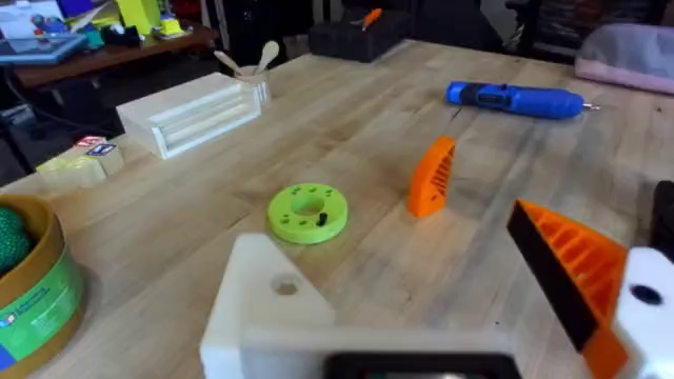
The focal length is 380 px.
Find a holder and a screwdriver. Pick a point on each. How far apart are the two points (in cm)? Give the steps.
Holder: at (256, 83), depth ≈ 66.7 cm
Screwdriver: at (514, 99), depth ≈ 61.6 cm
Gap in the image plane ≈ 42.7 cm
Depth gap = 66.7 - 61.6 = 5.1 cm
Distance = √(gap in the image plane² + depth gap²) = √(42.7² + 5.1²) = 43.0 cm
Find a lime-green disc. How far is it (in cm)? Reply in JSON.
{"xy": [306, 214], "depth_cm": 44.2}
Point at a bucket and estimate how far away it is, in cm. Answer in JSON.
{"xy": [31, 290], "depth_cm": 27.6}
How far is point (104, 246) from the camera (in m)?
0.42
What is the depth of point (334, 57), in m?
0.89
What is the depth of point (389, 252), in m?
0.40
